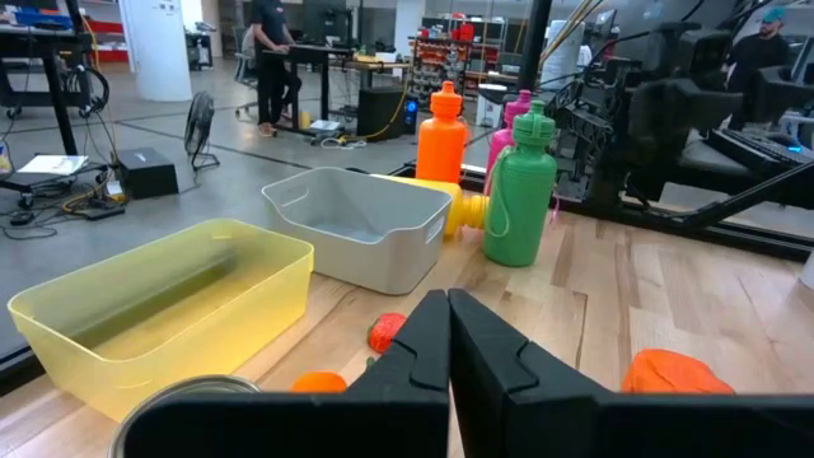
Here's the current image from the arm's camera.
Q1. Which word, left or right, makes 'the green plastic squeeze bottle at (524, 173) is not to the ___ of the gripper' true from the camera's view?
A1. left

Q2. When laying out callouts, which side of the green plastic squeeze bottle at (524, 173), left or right, is nearer the gripper?
A2. left

